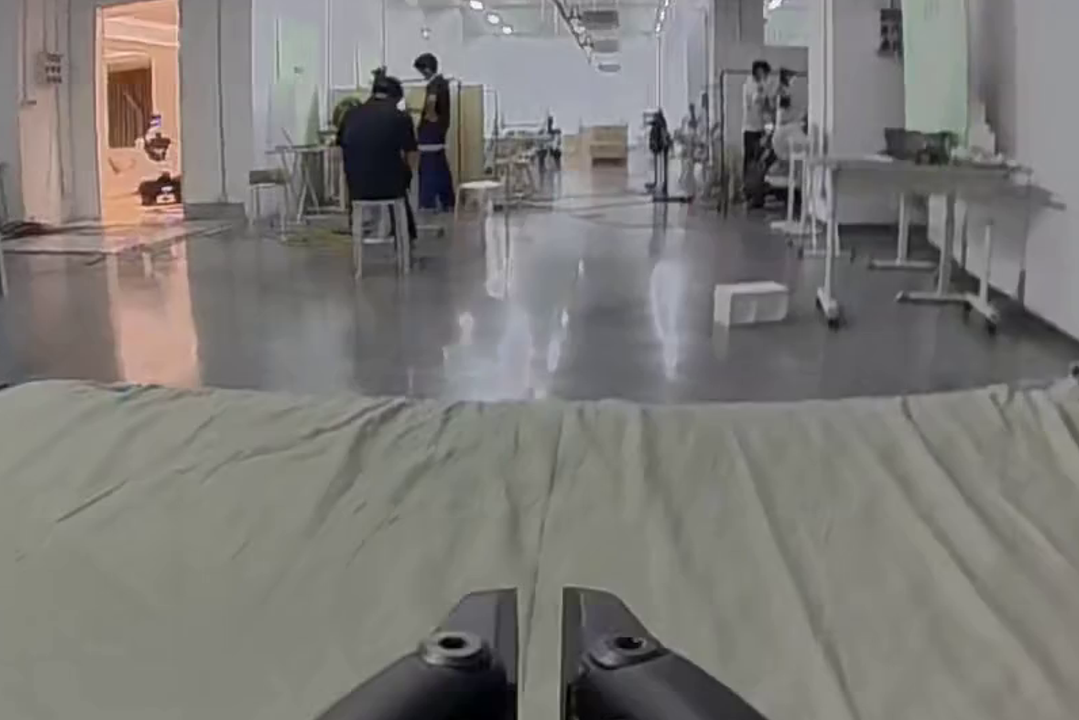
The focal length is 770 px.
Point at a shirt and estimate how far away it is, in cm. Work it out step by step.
Location: (377, 138)
Edges: (378, 98), (378, 200)
Span in pixels = 200 - 98 = 102 px
Physical span ≈ 58.7 cm
Distance = focal length × physical span / span in pixels = 770 × 58.7 / 102 = 443.1 cm
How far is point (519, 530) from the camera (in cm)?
69.4
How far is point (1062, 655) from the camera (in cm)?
43.7
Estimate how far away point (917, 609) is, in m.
0.53
